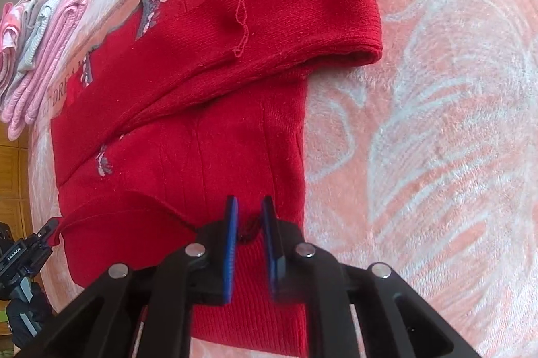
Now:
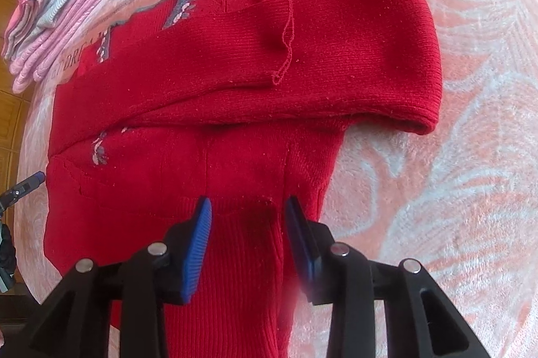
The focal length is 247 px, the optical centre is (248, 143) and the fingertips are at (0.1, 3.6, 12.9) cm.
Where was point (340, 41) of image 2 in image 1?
[285, 7]
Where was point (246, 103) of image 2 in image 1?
[218, 79]
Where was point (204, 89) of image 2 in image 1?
[181, 79]
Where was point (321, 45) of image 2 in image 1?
[270, 15]
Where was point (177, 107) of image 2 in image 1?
[162, 100]
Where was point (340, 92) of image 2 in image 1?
[291, 46]
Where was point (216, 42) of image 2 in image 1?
[183, 38]
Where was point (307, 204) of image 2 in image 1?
[288, 148]
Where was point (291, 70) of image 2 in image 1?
[249, 42]
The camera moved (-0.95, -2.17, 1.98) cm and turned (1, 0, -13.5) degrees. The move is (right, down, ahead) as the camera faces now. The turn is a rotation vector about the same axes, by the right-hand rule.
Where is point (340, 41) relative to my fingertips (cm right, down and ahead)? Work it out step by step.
In image 1: (285, 7)
Lens distortion: large, but it mostly cancels out here
Without the rotation = (285, 7) rotated by (-1, 0, 13.5) degrees = (315, 25)
Parallax in x = 315 - 340 = -25 px
Pixels from centre = 315 - 248 = 67 px
Depth = (focal length × move right - pixels from centre × move ahead) / parallax = (247 × (-0.95) - 67 × 1.98) / (-25) = (-234.65 - 132.66) / (-25) = -367.31 / (-25) = 14.7 cm
Right of the camera ≈ 6.2 cm
Down from the camera ≈ -6.8 cm
From the fingertips = (right, down, depth) - fingertips = (6.2, -6.8, 14.7) - (0.1, 3.6, 12.9) = (6.1, -10.4, 1.8) cm
Between the fingers? no
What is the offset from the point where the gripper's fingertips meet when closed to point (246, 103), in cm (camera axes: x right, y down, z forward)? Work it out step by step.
In image 1: (218, 79)
Lens distortion: too large to triangulate
Depth by eye ≈ 15.0 cm
Right of the camera = (x - centre x) × depth / focal length = (246 - 248) × 15.0 / 247 = -0.1 cm
Down from the camera = (y - centre y) × depth / focal length = (103 - 143) × 15.0 / 247 = -2.4 cm
From the fingertips = (right, down, depth) - fingertips = (-0.1, -2.4, 15.0) - (0.1, 3.6, 12.9) = (-0.2, -6.0, 2.1) cm
Between the fingers? no
